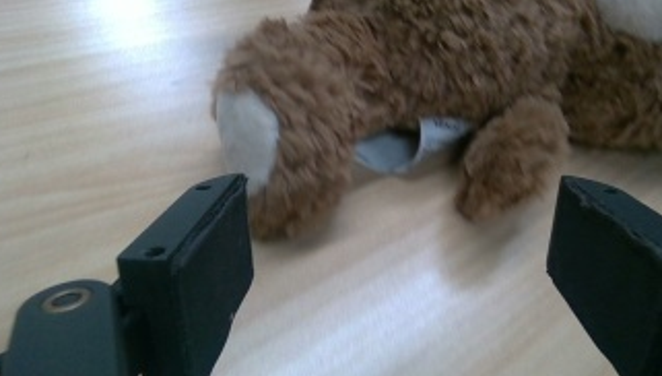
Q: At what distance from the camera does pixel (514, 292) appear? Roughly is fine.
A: roughly 20 centimeters
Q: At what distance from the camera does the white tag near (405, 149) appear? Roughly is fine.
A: roughly 26 centimeters
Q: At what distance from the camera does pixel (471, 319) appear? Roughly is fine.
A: roughly 19 centimeters
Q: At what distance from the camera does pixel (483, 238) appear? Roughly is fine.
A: roughly 22 centimeters
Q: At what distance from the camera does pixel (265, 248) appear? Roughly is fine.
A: roughly 21 centimeters
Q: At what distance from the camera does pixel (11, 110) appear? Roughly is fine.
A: roughly 25 centimeters
